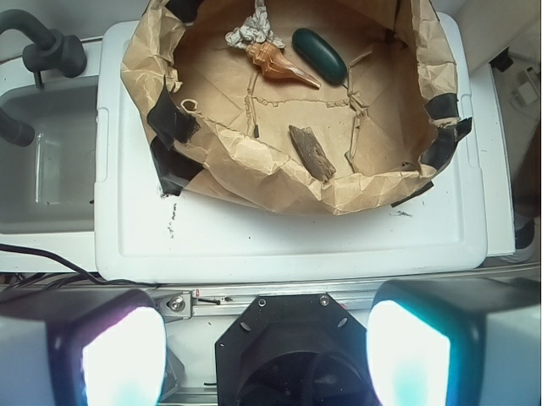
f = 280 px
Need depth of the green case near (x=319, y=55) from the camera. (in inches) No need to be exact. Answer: about 11 in
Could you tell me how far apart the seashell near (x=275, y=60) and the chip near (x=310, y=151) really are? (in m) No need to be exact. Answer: about 0.10 m
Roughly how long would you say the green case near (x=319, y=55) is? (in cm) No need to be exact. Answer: about 8 cm
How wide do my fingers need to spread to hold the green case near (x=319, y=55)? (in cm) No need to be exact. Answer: about 3 cm
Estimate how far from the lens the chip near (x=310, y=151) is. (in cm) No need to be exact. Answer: about 29 cm
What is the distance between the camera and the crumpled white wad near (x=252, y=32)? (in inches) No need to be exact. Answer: about 11 in
